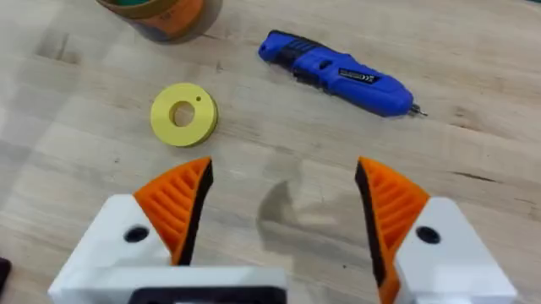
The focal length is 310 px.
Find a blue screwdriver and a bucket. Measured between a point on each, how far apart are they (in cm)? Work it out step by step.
Blue screwdriver: at (324, 67), depth ≈ 39.9 cm
Bucket: at (162, 18), depth ≈ 39.6 cm
Gap in the image plane ≈ 21.7 cm
Depth gap = 39.9 - 39.6 = 0.3 cm
Distance = sqrt(gap in the image plane^2 + depth gap^2) = sqrt(21.7^2 + 0.3^2) = 21.7 cm
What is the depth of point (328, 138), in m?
0.421
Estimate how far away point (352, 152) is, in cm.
41.5
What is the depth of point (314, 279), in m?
0.394
